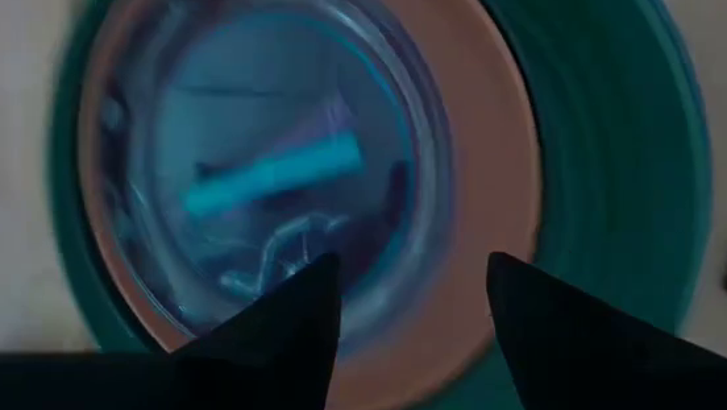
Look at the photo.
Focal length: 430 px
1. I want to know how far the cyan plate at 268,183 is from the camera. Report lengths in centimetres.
Approximately 18.3 centimetres.
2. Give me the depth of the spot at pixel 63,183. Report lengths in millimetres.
The depth is 198 millimetres.
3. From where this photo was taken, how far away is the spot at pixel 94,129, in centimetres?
It's roughly 19.0 centimetres from the lens.
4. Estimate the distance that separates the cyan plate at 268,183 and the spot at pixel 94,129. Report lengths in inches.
About 3.2 inches apart.
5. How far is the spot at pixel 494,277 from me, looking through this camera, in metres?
0.098 metres, roughly.
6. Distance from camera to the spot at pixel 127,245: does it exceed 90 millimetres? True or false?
true
